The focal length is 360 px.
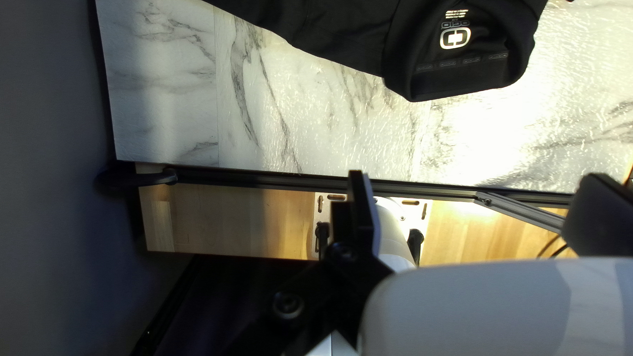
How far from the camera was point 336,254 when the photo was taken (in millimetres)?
101

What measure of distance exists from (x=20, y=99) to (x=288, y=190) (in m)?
0.346

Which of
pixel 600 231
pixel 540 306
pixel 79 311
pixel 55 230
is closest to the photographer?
pixel 540 306

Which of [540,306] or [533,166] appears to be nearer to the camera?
[540,306]

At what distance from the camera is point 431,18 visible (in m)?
0.447

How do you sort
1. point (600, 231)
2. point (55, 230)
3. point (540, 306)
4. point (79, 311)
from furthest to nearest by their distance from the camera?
point (79, 311), point (55, 230), point (600, 231), point (540, 306)

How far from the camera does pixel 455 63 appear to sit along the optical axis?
1.571 feet

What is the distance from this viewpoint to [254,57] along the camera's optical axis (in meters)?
0.490

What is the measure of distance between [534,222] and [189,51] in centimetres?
53.2

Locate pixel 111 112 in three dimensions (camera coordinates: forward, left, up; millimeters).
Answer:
(520, 302, 109)

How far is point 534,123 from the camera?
0.513 metres

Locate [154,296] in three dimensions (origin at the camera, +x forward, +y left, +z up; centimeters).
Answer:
(74.5, 34.2, -23.0)

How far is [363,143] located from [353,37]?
14.8 cm

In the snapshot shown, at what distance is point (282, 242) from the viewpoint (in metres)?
0.607

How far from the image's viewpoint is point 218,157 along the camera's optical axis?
1.789ft

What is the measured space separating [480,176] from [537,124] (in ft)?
0.347

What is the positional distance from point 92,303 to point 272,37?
0.482 meters

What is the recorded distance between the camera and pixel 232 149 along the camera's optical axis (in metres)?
0.540

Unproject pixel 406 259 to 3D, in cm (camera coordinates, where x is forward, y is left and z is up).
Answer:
(40.6, -10.0, -8.3)

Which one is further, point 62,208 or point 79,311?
point 79,311

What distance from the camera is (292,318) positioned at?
0.289ft

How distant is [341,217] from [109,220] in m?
0.561

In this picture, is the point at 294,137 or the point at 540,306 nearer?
the point at 540,306
